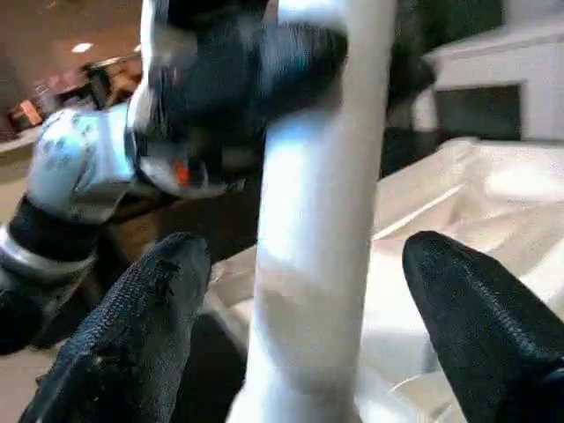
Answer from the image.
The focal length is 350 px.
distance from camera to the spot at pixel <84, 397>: 51 mm
